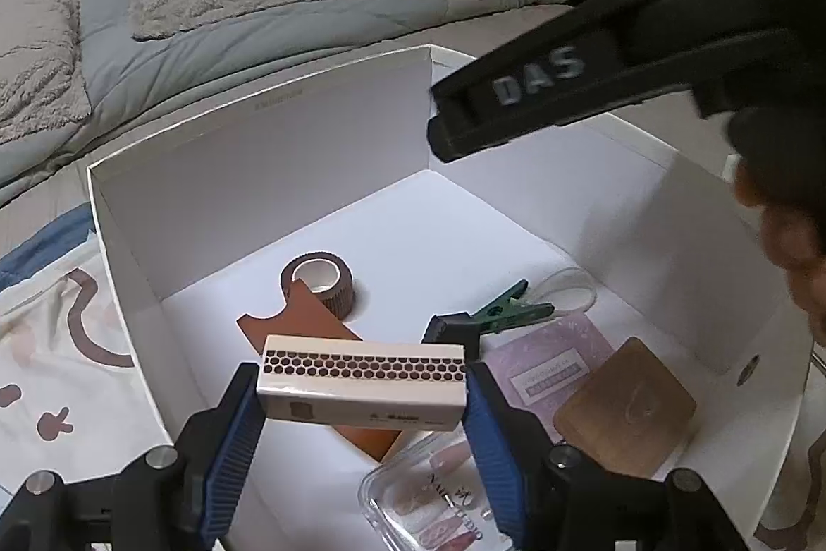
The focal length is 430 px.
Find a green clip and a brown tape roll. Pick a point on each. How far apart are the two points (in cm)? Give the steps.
Green clip: pixel (502, 313), depth ≈ 24.8 cm
Brown tape roll: pixel (321, 271), depth ≈ 27.2 cm
Difference in the image plane ≈ 11.1 cm
Depth difference = 27.2 - 24.8 = 2.4 cm
Distance = sqrt(difference in the image plane^2 + depth difference^2) = sqrt(11.1^2 + 2.4^2) = 11.4 cm
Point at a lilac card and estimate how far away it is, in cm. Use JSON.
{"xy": [537, 370], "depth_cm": 22.2}
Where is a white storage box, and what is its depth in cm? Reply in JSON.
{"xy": [263, 176], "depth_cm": 28.0}
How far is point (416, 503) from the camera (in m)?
0.179
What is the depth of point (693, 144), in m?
0.401
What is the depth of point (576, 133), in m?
0.232
